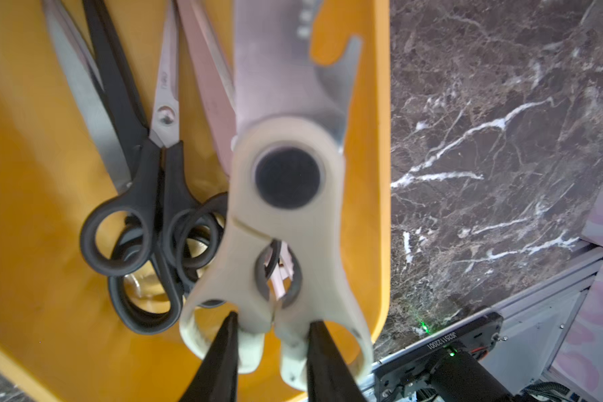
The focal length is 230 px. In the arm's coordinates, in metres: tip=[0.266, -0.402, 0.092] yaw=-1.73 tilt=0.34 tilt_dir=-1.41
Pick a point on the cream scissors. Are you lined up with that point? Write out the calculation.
Cream scissors: pixel (247, 261)
Spot straight below the gripper: (274, 327)
Offset right in the image ≈ -0.012 m
Offset up in the image ≈ 0.041 m
Image right, in the arm's axes = (cos(yaw), sin(yaw)) = (cos(-1.73), sin(-1.73)) = (-0.159, -0.987)
Image up, in the arm's axes = (-sin(yaw), cos(yaw)) = (0.987, -0.159)
Move = offset right · image right + offset up · image up = -0.012 · (-0.159, -0.987) + 0.041 · (0.987, -0.159) = (0.042, 0.005) m
Goal = tip + move = (0.266, -0.402) + (0.042, 0.005) = (0.308, -0.397) m
Length of the move = √(0.042² + 0.005²) = 0.042 m
Lined up (within 0.02 m)? 0.042 ≥ 0.02, so no
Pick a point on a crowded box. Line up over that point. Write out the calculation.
Crowded box: pixel (11, 139)
Spot straight below the gripper: (274, 327)
Offset right in the image ≈ -0.103 m
Offset up in the image ≈ 0.070 m
Image right, in the arm's axes = (cos(yaw), sin(yaw)) = (cos(-1.73), sin(-1.73)) = (-0.159, -0.987)
Image up, in the arm's axes = (-sin(yaw), cos(yaw)) = (0.987, -0.159)
Move = offset right · image right + offset up · image up = -0.103 · (-0.159, -0.987) + 0.070 · (0.987, -0.159) = (0.085, 0.091) m
Goal = tip + move = (0.266, -0.402) + (0.085, 0.091) = (0.351, -0.311) m
Length of the move = √(0.085² + 0.091²) = 0.125 m
Lined up already (within 0.02 m)? 0.125 ≥ 0.02, so no
